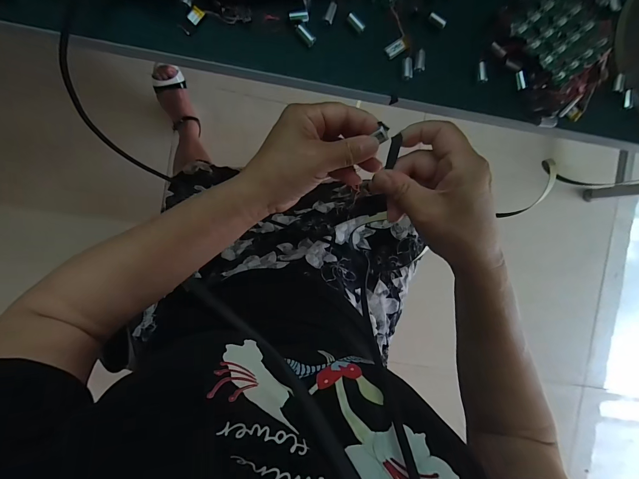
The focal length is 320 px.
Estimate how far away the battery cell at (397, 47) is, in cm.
33.0
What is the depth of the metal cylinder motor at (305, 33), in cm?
31.6
